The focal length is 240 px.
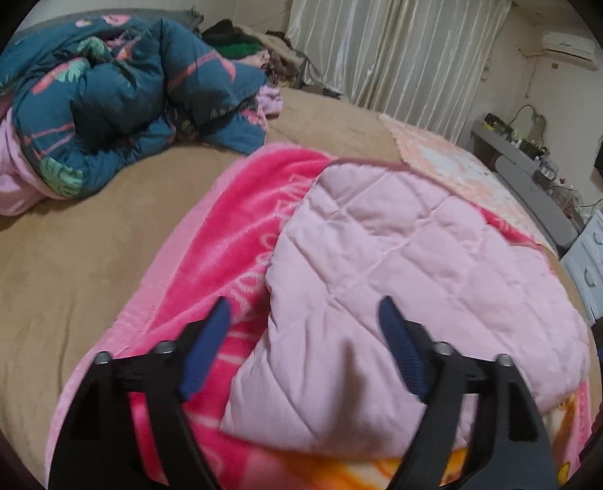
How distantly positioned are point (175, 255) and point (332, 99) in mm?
1380

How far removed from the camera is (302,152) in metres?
0.46

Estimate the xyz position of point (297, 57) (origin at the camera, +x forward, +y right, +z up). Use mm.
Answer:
(1639, -36, 1676)

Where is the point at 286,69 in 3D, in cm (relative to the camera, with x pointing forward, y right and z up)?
(165.3, -13.2, 152.6)

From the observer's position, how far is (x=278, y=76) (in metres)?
1.64

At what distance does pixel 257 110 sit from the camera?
24.36 inches

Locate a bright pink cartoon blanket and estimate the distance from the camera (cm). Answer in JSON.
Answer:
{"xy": [234, 242], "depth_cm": 28.9}

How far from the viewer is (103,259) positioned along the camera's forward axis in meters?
0.24

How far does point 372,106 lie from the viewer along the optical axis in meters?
2.08

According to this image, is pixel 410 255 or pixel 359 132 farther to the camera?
pixel 359 132

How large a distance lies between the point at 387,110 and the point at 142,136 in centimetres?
241.2

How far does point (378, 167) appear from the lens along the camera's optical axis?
257mm

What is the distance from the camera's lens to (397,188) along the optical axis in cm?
24.1

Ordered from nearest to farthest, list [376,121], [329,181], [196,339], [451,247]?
[196,339]
[451,247]
[329,181]
[376,121]

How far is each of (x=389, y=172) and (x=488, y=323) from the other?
0.649 feet

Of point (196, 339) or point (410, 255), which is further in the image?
point (410, 255)

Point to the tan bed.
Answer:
(72, 257)

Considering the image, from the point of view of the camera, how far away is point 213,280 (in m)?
0.25

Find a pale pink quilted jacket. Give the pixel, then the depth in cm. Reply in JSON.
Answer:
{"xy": [400, 272], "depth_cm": 19.7}

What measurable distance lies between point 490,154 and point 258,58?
8.152ft

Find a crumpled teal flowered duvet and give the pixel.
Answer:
(111, 95)
